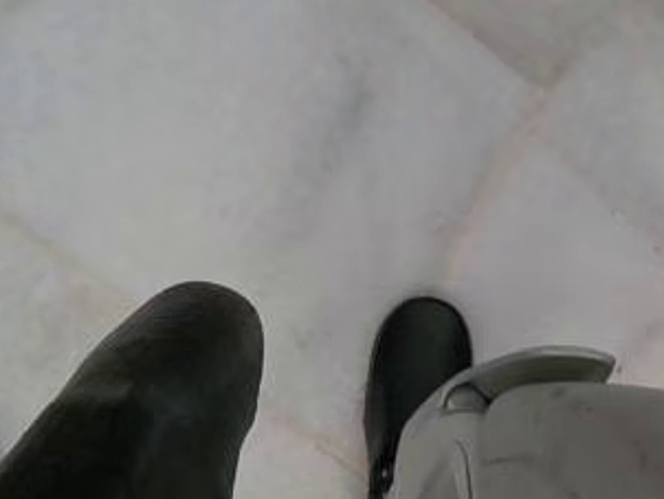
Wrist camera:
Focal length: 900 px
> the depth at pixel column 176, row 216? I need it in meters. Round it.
0.64 m
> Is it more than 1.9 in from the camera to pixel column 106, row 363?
Yep
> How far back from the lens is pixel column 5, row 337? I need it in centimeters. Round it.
64 cm
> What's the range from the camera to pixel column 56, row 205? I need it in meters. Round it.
0.64 m
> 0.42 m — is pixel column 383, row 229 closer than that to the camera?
Nope
